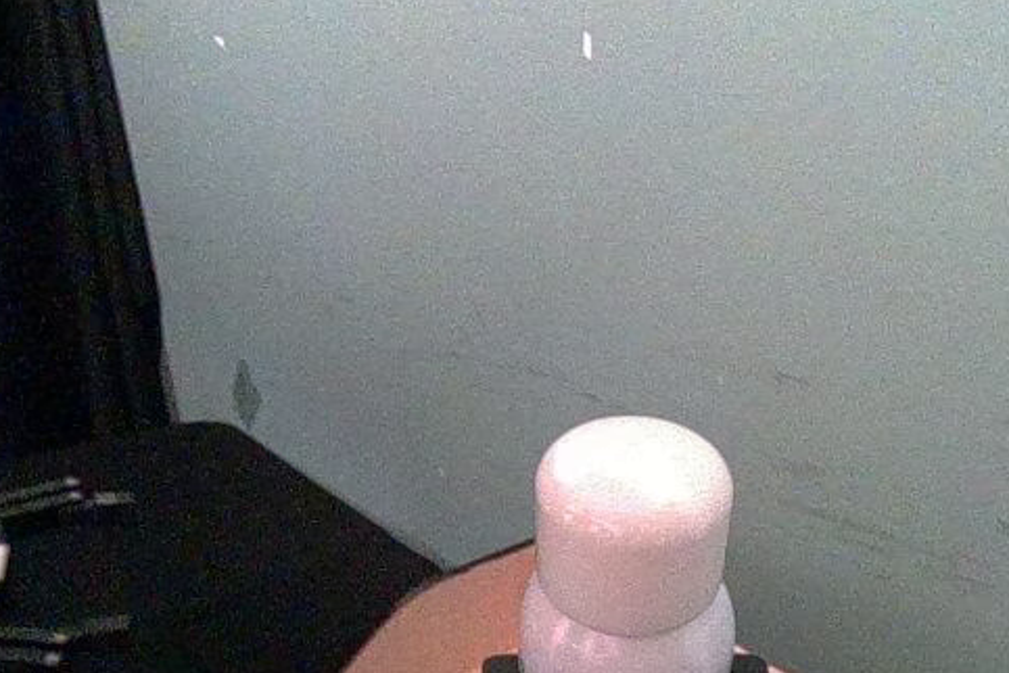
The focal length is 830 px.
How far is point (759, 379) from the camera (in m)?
0.383
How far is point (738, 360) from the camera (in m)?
0.389
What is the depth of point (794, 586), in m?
0.399
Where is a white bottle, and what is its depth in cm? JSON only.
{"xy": [625, 613], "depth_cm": 13.1}
